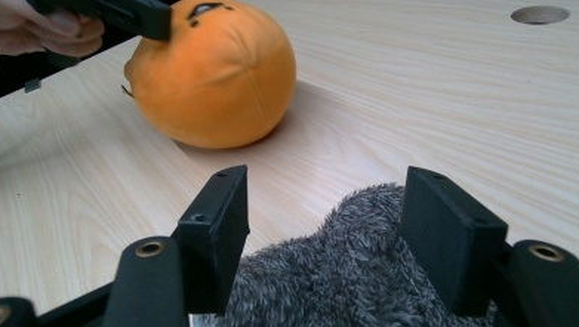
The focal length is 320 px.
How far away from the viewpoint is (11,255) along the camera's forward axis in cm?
23.8

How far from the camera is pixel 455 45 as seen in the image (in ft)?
1.050

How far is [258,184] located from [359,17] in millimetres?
308

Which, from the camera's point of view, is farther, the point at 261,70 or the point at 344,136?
the point at 344,136

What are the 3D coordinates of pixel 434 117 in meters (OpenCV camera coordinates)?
(0.112, -0.035, 0.246)

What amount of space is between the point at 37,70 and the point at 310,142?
0.542 metres

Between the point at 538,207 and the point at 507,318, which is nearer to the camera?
the point at 507,318

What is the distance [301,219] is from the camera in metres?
0.203

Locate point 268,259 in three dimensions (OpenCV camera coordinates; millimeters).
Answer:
(-10, 45, 151)

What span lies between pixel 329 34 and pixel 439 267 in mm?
377

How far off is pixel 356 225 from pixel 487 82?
0.653ft

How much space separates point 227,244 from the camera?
0.080m

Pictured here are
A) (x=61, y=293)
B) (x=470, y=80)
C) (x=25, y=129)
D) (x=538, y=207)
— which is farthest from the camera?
(x=25, y=129)

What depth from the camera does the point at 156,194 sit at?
25.2 cm

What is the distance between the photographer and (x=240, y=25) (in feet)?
0.705

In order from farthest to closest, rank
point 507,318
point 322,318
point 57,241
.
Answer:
point 57,241
point 322,318
point 507,318

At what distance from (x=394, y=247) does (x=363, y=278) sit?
2.0cm

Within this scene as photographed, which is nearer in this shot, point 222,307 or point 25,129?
point 222,307

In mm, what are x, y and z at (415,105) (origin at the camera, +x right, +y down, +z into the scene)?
(103, -47, 263)

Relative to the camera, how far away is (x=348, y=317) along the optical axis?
0.393 ft

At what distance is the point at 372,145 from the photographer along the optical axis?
9.40 inches

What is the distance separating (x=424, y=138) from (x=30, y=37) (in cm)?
31.5

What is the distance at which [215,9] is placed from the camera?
21.7cm
